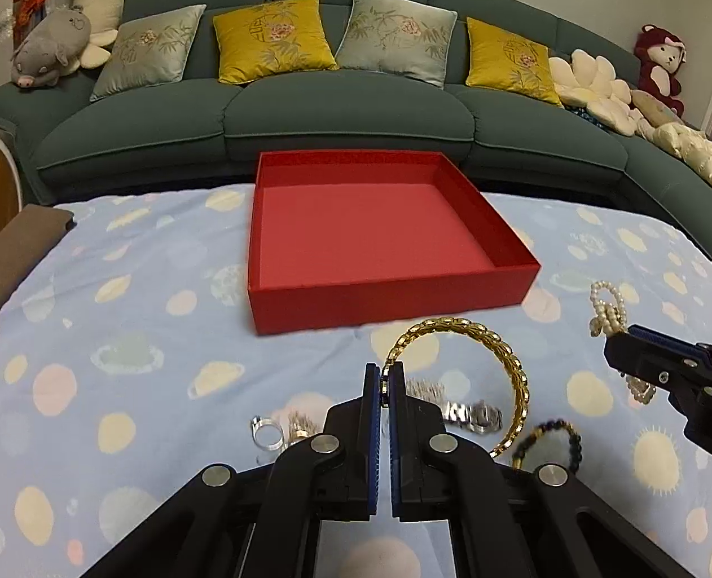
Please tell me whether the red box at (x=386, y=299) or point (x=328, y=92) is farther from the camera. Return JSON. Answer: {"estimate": "point (x=328, y=92)"}
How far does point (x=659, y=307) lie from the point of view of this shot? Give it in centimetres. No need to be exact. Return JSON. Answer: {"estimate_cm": 32}
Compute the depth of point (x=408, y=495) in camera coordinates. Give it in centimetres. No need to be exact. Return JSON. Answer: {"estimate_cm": 7}
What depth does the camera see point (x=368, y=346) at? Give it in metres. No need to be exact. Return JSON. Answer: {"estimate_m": 0.26}
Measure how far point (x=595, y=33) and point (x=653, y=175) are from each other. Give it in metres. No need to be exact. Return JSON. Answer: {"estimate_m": 1.15}
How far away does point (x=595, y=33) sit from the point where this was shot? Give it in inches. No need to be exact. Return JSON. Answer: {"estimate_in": 48}
